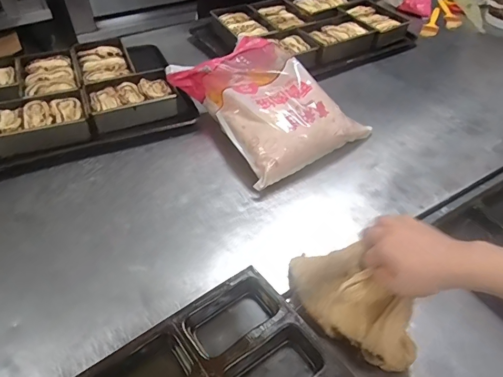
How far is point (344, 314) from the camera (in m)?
0.496
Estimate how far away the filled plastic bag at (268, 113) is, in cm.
86.6
